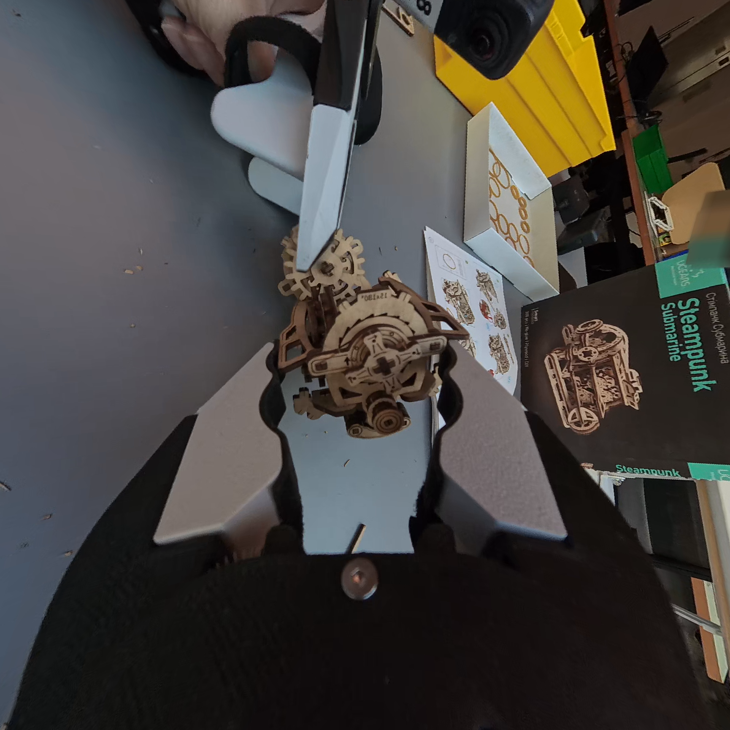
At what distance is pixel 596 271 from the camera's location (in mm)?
1688

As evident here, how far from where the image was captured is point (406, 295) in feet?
0.364

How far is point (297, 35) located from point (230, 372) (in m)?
0.149

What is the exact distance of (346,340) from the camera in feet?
0.370

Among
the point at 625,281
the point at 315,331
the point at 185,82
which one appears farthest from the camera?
the point at 625,281

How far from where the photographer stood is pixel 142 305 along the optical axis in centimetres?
14.5

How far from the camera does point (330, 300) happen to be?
0.436ft

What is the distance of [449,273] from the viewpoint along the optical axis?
0.300 m

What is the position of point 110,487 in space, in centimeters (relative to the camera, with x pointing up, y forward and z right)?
(-5.1, 12.8, -10.6)

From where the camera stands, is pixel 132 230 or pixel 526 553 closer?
pixel 526 553

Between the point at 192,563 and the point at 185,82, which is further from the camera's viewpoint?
the point at 185,82

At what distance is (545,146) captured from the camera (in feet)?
1.453

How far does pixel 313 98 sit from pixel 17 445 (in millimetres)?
173

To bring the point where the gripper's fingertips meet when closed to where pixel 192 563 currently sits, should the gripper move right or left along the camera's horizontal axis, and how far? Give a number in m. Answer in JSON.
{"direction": "left", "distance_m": 0.030}

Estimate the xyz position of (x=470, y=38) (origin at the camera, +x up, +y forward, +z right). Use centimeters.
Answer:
(17.5, 16.4, 5.7)

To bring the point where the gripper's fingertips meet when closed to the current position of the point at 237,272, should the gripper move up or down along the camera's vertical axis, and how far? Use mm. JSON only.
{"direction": "up", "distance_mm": 40}

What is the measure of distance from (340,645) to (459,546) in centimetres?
3.8

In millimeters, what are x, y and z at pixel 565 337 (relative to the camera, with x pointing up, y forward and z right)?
(31, 344, 225)

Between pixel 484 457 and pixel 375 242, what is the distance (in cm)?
21.6

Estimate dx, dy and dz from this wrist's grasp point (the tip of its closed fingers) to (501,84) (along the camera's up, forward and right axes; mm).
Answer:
(316, 207, 162)

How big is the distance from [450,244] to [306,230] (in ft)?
0.736

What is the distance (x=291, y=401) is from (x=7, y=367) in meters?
0.115

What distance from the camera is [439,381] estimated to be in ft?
0.457

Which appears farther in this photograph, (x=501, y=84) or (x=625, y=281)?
(x=501, y=84)

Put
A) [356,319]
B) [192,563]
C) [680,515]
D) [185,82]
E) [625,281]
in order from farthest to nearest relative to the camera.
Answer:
1. [680,515]
2. [625,281]
3. [185,82]
4. [356,319]
5. [192,563]

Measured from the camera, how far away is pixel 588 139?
1.403 ft

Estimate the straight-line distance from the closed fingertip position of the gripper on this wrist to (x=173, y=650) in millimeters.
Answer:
125
